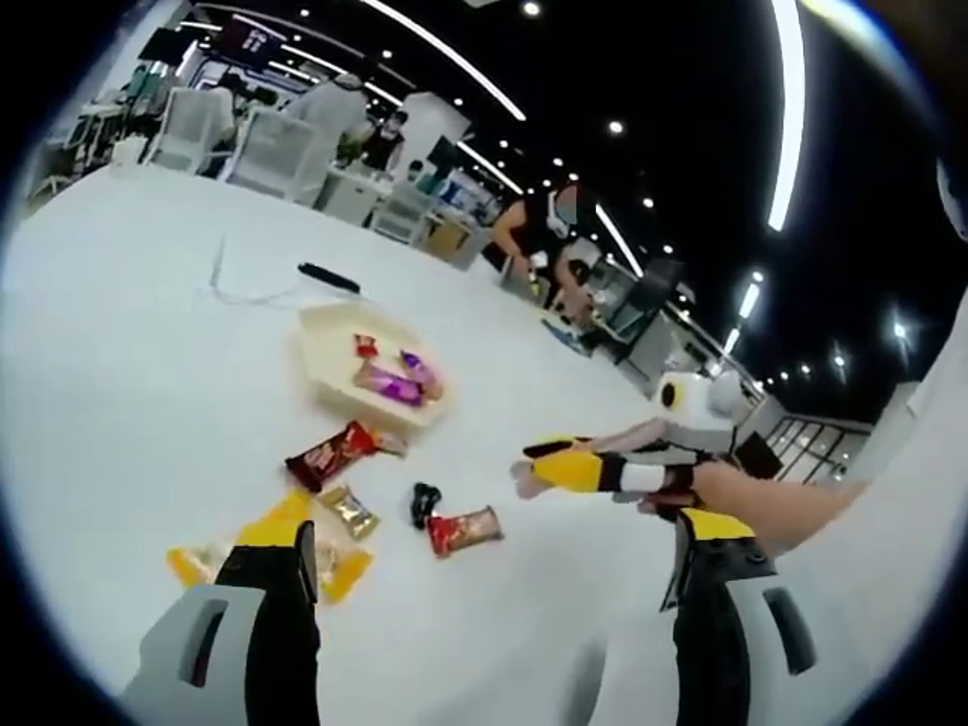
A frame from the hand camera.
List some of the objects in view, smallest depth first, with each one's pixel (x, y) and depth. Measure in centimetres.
yellow candy wrapper: [359, 521]; 20.3 cm
red wrapped candy: [315, 466]; 20.9 cm
red wrapped candy: [448, 536]; 23.5 cm
purple wrapped candy: [369, 377]; 33.2 cm
beige tray: [325, 336]; 35.3 cm
red wrapped candy: [366, 348]; 37.6 cm
purple wrapped candy: [416, 369]; 40.1 cm
white office chair: [277, 153]; 106.1 cm
black monitor: [660, 279]; 186.8 cm
white office chair: [403, 217]; 271.6 cm
black monitor: [445, 156]; 316.2 cm

